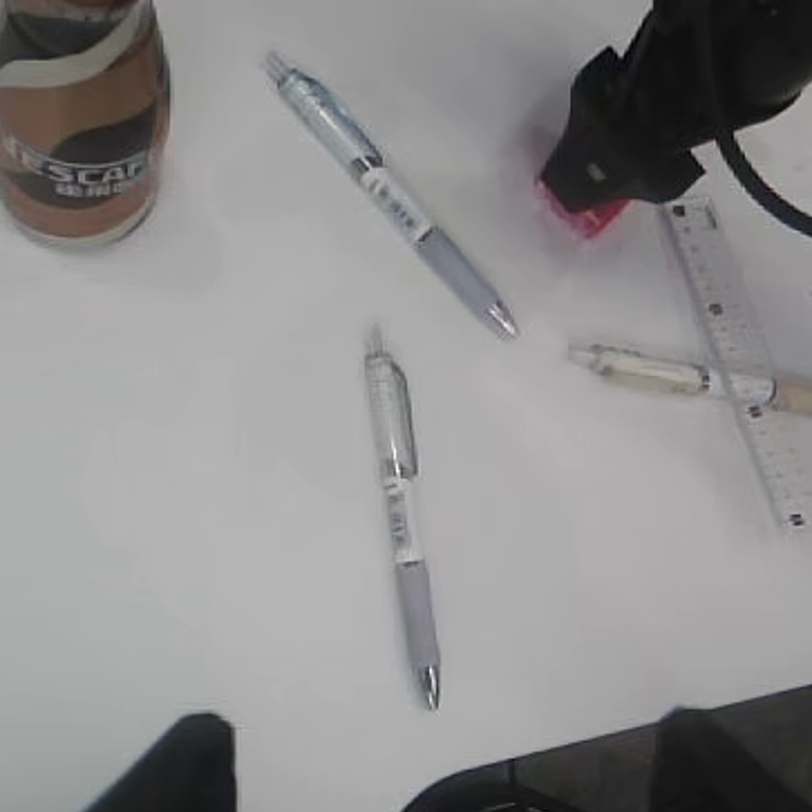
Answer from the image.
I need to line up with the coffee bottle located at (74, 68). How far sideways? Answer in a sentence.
The lateral offset of the coffee bottle located at (74, 68) from the gripper fingertips is 4.0 in to the left.
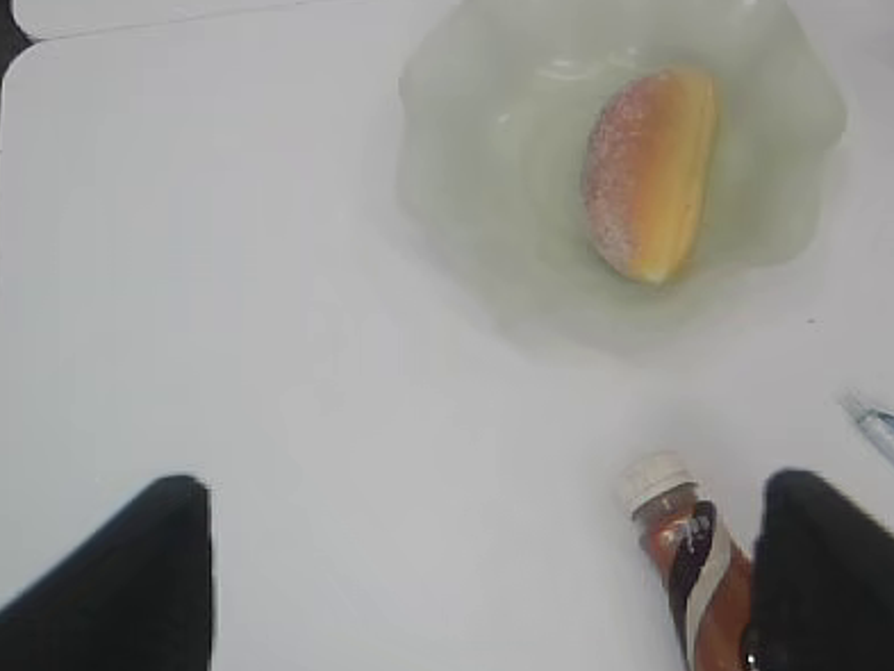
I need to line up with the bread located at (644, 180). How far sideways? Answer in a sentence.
The lateral offset of the bread located at (644, 180) from the gripper fingertips is 3.2 in to the right.
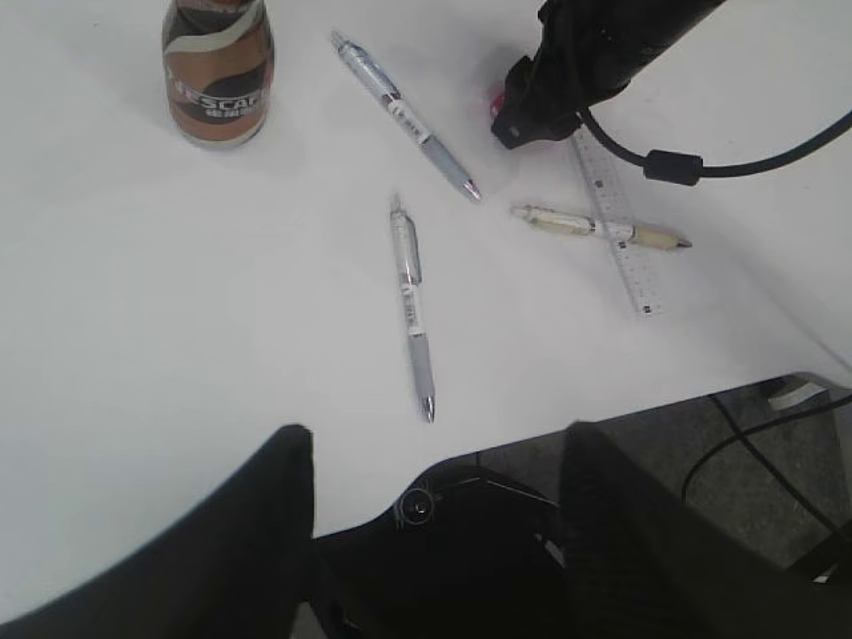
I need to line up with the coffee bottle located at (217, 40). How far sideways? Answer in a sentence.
The lateral offset of the coffee bottle located at (217, 40) from the gripper fingertips is 4.0 in to the left.
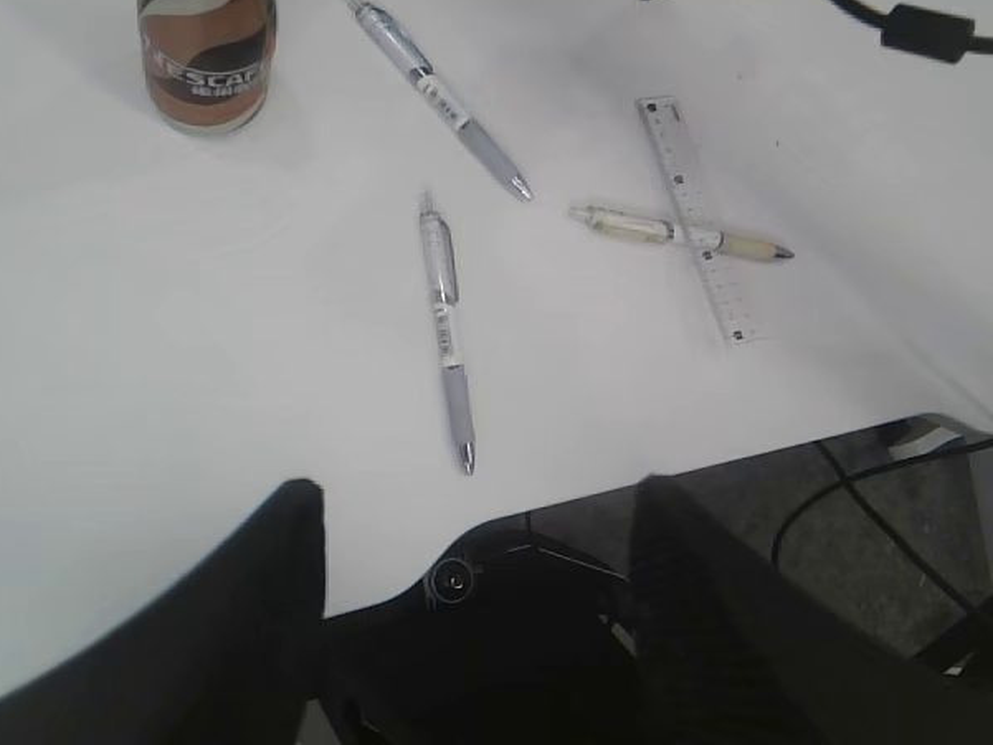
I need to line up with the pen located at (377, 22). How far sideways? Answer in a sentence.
The lateral offset of the pen located at (377, 22) from the gripper fingertips is 2.1 in to the left.
